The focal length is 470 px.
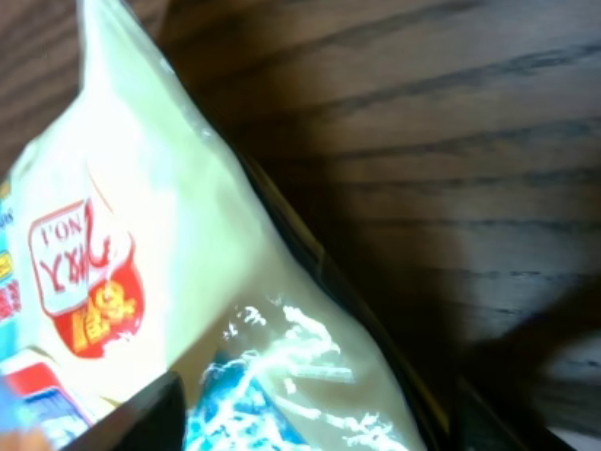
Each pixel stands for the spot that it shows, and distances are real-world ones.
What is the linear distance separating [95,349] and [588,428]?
99 millimetres

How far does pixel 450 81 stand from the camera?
0.071m

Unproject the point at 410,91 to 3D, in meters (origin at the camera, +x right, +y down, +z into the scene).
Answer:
(0.018, -0.021, 0.075)

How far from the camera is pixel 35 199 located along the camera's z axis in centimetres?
10.6

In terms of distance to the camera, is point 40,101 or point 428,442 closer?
point 428,442

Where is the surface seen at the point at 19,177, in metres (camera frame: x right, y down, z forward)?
(-0.063, -0.011, 0.109)

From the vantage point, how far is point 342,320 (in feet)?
0.281

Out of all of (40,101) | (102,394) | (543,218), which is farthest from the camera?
(40,101)

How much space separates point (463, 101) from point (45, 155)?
85 mm

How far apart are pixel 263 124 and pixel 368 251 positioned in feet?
0.108

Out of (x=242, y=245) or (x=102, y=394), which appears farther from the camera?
(x=102, y=394)

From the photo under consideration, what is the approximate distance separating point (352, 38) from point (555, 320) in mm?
57

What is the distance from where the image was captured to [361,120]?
0.082m

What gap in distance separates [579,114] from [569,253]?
2.1 cm

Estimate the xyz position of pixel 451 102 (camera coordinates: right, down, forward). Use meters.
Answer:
(0.023, -0.019, 0.072)

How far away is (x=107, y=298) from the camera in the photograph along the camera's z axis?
100 mm

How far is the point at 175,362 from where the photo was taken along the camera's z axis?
9.5 cm

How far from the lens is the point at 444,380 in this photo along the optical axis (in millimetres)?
97

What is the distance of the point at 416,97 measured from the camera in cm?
7.5

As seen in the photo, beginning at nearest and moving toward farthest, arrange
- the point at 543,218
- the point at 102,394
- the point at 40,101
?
1. the point at 543,218
2. the point at 102,394
3. the point at 40,101

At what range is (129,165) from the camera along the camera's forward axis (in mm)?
92

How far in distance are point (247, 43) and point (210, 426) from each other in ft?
0.248
